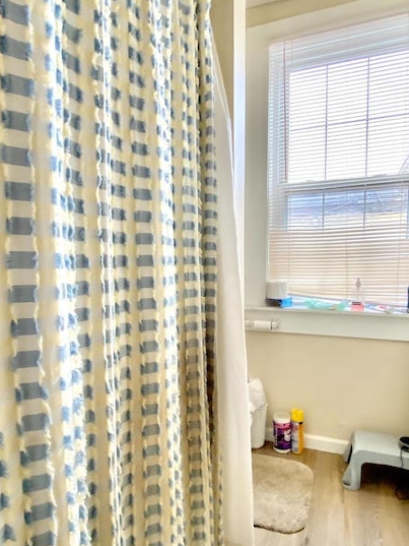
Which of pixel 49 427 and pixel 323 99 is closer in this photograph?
pixel 49 427

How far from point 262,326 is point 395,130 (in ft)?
4.23

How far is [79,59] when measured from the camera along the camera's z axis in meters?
0.67

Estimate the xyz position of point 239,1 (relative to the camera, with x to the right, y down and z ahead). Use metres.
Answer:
(0.13, -0.96, 1.31)

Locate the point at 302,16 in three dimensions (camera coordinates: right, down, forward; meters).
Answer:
(0.56, -1.44, 2.06)

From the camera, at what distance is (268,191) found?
2.19 m

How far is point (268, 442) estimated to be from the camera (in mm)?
2129

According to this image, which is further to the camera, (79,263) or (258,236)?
(258,236)

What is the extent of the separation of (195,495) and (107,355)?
1.96 feet

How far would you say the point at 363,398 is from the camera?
191 centimetres

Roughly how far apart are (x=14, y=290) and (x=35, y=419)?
198 mm

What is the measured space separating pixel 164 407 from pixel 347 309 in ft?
4.72

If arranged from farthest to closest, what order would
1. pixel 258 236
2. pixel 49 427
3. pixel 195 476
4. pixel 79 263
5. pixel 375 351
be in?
pixel 258 236 > pixel 375 351 > pixel 195 476 > pixel 79 263 > pixel 49 427

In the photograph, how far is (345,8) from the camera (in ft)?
6.46

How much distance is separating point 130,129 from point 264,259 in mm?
1514

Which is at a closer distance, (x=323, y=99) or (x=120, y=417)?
(x=120, y=417)

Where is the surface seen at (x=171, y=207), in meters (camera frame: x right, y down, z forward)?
(-0.08, -0.16, 0.90)

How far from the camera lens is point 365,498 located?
162 centimetres

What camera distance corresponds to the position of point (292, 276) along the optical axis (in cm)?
214

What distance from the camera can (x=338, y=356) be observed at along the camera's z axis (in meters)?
1.97

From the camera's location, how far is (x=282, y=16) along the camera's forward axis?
82.9 inches

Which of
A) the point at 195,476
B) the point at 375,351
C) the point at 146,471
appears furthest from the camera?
the point at 375,351

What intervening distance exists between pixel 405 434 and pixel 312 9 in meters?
2.40
